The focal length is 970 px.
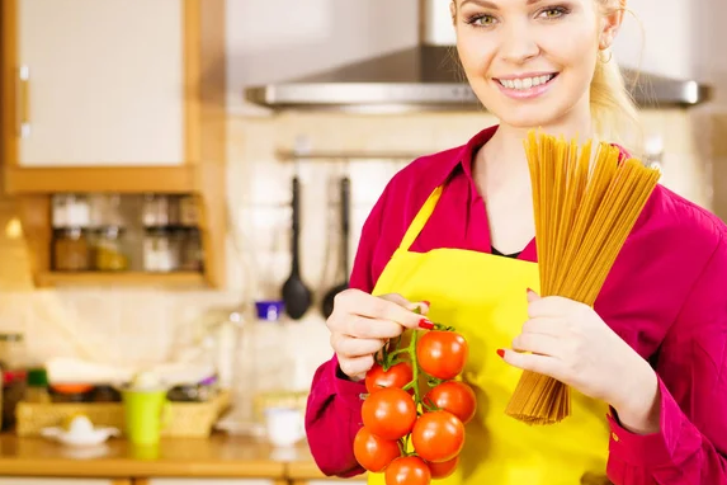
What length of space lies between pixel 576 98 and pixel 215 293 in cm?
199

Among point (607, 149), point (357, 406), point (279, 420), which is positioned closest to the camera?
point (607, 149)

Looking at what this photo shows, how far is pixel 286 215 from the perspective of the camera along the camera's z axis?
2.86 m

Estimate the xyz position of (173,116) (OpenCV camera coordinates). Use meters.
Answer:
(-0.50, -0.33, 2.54)

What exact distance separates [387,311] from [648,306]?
281mm

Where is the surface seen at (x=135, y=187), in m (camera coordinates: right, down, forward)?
(-0.60, -0.14, 2.54)

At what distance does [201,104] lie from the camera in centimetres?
256

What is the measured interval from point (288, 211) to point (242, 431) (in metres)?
0.65

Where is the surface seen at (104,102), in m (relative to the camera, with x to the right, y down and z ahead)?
(-0.68, -0.37, 2.54)

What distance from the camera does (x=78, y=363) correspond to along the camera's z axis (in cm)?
273

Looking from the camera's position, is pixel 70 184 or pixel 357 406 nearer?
pixel 357 406

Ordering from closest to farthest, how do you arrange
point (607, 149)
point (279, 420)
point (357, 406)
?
point (607, 149)
point (357, 406)
point (279, 420)

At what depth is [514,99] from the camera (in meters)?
1.02

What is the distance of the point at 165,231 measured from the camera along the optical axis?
9.19ft

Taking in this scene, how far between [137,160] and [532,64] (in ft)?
5.67

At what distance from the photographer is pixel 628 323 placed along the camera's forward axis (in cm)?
102

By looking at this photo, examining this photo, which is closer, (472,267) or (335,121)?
(472,267)

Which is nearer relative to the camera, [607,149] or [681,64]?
[607,149]

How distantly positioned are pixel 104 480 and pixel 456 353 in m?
1.66

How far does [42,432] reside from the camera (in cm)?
269

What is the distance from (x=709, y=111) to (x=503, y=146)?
1827mm

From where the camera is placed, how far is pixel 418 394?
3.21 feet

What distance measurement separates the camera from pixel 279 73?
111 inches
